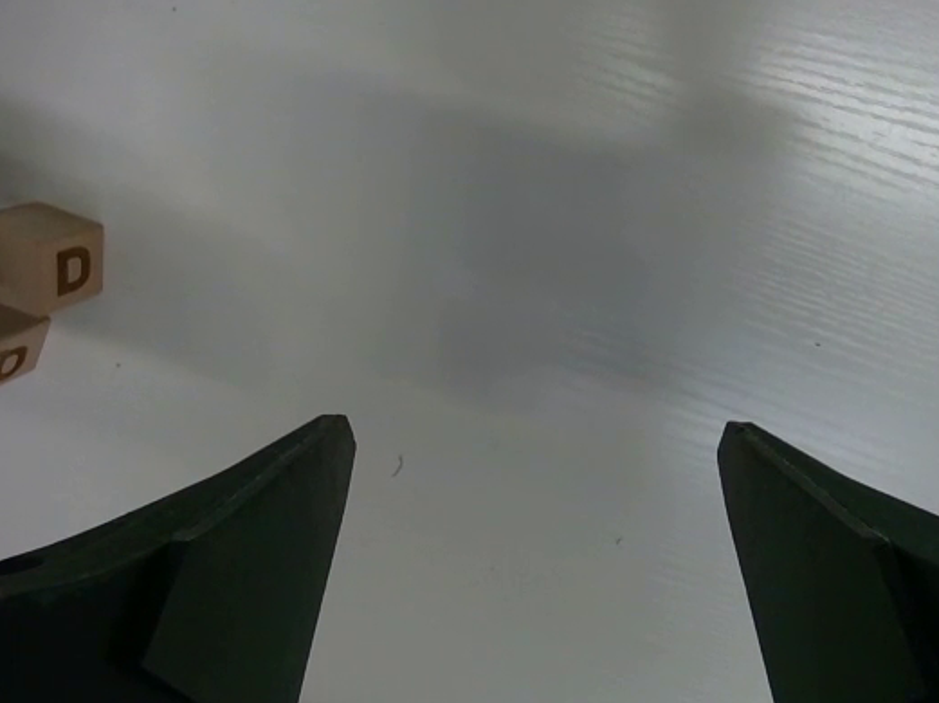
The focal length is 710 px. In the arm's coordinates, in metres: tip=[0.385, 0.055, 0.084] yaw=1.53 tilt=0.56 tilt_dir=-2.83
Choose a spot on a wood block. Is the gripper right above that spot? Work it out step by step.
Wood block: pixel (38, 251)
Going straight down, the gripper lands at: (593, 307)
Gap right in the image ≈ -0.191 m
Gap up in the image ≈ 0.018 m
Image right, in the arm's axes = (cos(yaw), sin(yaw)) = (cos(1.53), sin(1.53)) = (0.041, 0.999)
Image up, in the arm's axes = (-sin(yaw), cos(yaw)) = (-0.999, 0.041)
Move = gap right * image right + gap up * image up = -0.191 * (0.041, 0.999) + 0.018 * (-0.999, 0.041) = (-0.026, -0.190) m
Target = tip + move = (0.385, 0.055) + (-0.026, -0.190) = (0.359, -0.135) m
Distance to move = sqrt((-0.026)^2 + (-0.190)^2) = 0.192 m
Lined up (within 0.02 m)? 0.192 >= 0.02, so no
